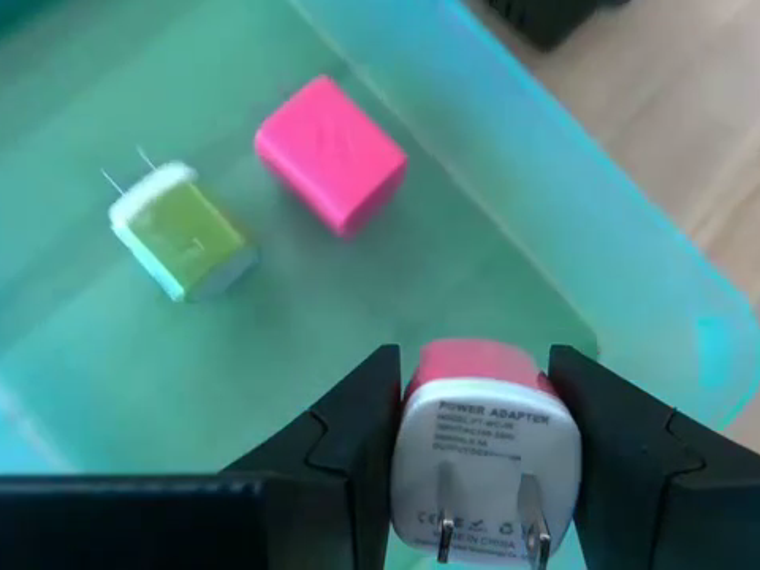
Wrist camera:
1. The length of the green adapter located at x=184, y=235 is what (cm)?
That's around 4 cm.
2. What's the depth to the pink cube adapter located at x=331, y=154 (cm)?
About 17 cm.
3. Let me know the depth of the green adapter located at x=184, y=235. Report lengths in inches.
Estimated at 6 in.
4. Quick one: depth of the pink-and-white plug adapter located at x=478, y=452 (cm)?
It's roughly 8 cm from the lens.
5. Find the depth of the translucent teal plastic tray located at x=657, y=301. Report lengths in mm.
209 mm from the camera.
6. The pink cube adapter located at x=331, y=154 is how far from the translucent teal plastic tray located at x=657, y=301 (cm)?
I get 14 cm.
